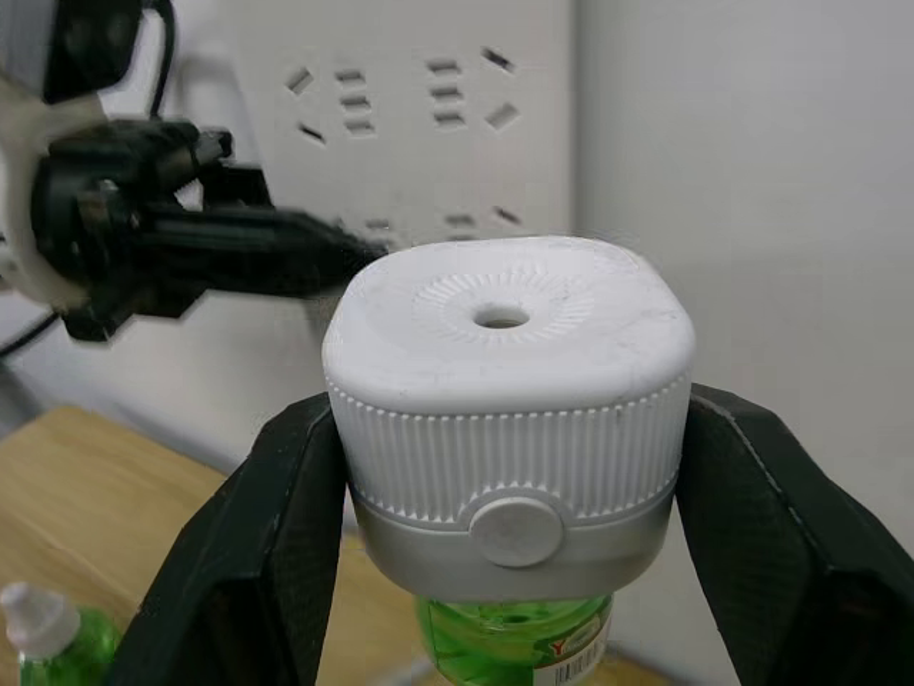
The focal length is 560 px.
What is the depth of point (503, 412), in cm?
7.0
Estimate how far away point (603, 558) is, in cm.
8.0
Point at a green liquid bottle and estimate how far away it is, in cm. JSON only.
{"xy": [517, 632], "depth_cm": 9.4}
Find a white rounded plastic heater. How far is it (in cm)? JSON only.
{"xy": [506, 393], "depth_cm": 7.0}
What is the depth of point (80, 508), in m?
0.429
